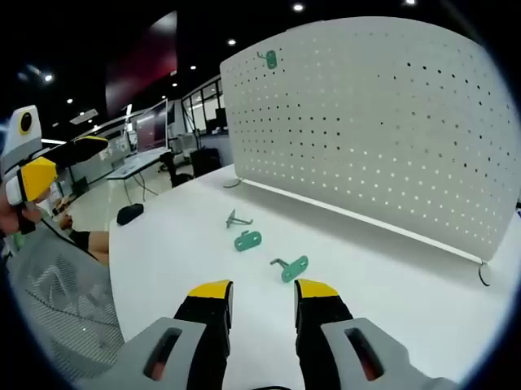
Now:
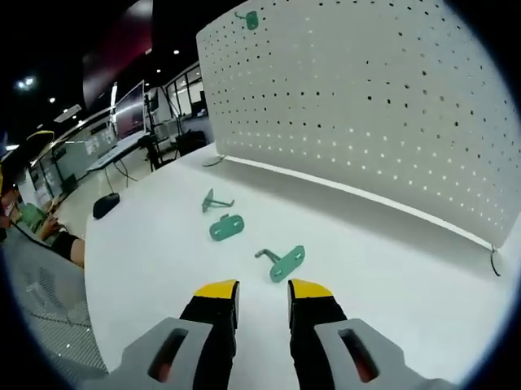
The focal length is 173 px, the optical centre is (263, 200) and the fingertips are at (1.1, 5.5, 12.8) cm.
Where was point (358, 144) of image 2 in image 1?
[359, 176]
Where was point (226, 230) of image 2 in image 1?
[247, 243]
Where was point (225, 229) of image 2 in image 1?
[246, 242]
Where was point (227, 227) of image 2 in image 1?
[248, 241]
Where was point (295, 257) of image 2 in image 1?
[300, 264]
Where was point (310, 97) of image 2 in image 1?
[319, 135]
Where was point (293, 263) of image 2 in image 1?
[299, 269]
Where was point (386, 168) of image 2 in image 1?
[383, 197]
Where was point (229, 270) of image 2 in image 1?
[247, 275]
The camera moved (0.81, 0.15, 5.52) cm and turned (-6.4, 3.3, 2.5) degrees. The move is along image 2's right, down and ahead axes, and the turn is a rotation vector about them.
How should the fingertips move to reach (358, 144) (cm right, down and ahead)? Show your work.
Match in image 1: (359, 176)
Lens distortion: too large to triangulate
Depth: about 20.8 cm
Right of the camera: about 13.5 cm
Down from the camera: about -8.1 cm
Offset = (right, down, depth) - fingertips = (13.5, -8.1, 20.8) - (1.1, 5.5, 12.8) = (12.4, -13.6, 8.0) cm
Would closing now pinch that exact spot? no
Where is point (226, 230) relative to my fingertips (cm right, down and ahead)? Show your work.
Match in image 1: (247, 243)
Lens distortion: small
Corrected for the turn = (247, 243) rotated by (6.4, -3.3, -2.5) degrees = (239, 224)
Parallax in x = 239 - 226 = 13 px
Pixels from centre = 239 - 263 = -24 px
Depth = (focal length * move right - pixels from centre * move ahead) / parallax = (173 * 0.81 - (-24) * 5.52) / 13 = (140.13 - (-132.48)) / 13 = 272.61 / 13 = 21.0 cm
Right of the camera: about -4.6 cm
Down from the camera: about 3.7 cm
Offset = (right, down, depth) - fingertips = (-4.6, 3.7, 21.0) - (1.1, 5.5, 12.8) = (-5.7, -1.8, 8.2) cm
Would closing now pinch that exact spot? no
